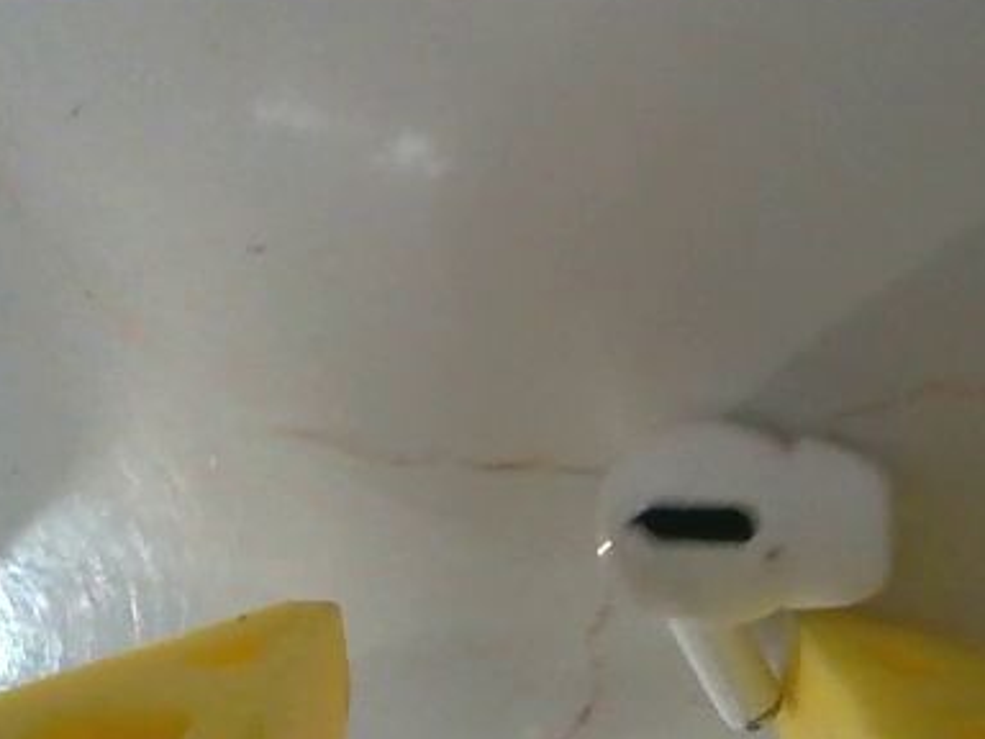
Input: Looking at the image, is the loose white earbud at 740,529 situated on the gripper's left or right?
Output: right
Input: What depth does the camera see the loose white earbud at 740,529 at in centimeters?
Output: 8.1 cm
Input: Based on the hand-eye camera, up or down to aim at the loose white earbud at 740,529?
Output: up
